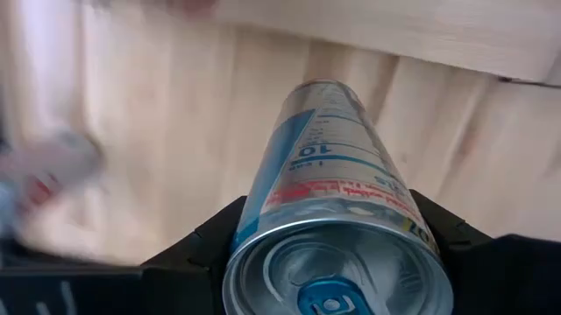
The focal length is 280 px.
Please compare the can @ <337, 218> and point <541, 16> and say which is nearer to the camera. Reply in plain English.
That's the can @ <337, 218>.

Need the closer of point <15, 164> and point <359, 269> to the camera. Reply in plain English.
Point <359, 269>.

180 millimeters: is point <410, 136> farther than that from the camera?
Yes

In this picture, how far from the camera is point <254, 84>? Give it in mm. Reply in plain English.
That's 285 millimeters.

